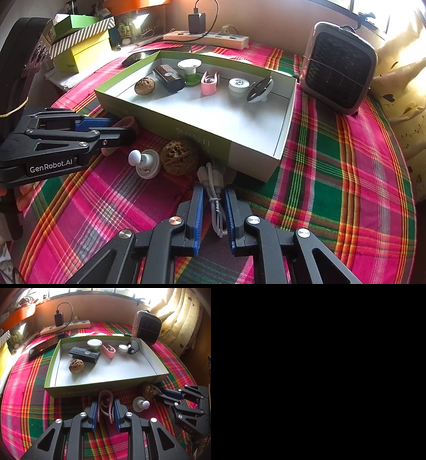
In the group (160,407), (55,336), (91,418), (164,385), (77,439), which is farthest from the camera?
(55,336)

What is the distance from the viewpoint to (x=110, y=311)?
38.9 cm

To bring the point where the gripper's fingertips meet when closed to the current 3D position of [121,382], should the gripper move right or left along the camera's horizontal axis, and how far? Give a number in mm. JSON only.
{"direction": "right", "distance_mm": 24}

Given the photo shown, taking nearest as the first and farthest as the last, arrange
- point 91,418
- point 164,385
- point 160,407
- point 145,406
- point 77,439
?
point 77,439 < point 91,418 < point 145,406 < point 160,407 < point 164,385

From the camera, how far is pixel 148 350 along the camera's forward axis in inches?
7.91

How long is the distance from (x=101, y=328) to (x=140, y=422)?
38.8cm

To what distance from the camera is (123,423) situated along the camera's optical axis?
0.070m

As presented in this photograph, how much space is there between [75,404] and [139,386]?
0.396 ft

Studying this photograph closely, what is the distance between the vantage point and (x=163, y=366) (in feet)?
0.514

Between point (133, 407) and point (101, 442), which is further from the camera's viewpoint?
point (133, 407)

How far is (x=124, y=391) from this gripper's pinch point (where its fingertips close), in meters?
0.039

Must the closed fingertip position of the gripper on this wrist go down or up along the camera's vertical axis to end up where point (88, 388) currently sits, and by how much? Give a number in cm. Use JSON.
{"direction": "up", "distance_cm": 2.0}

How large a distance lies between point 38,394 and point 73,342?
0.501 ft

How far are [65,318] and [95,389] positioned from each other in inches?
20.06

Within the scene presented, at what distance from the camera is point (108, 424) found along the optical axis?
108mm

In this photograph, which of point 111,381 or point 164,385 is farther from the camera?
point 164,385

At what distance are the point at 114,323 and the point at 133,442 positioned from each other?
55.6 centimetres

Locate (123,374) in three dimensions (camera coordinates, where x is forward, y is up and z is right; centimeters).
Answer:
(16.8, 0.7, 3.8)

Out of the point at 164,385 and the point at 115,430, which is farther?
the point at 164,385

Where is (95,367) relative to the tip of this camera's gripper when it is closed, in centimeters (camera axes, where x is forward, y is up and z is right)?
(3.9, 5.6, -2.1)

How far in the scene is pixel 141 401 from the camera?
0.115 m

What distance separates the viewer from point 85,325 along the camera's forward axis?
309mm

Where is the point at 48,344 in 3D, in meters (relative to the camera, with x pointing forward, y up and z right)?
(0.199, 0.106, -0.181)

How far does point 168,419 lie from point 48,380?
0.234 meters

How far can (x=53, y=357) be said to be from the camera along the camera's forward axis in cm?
13.1

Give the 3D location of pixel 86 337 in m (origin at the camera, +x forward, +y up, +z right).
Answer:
(0.188, 0.105, -0.048)

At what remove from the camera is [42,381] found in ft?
0.439
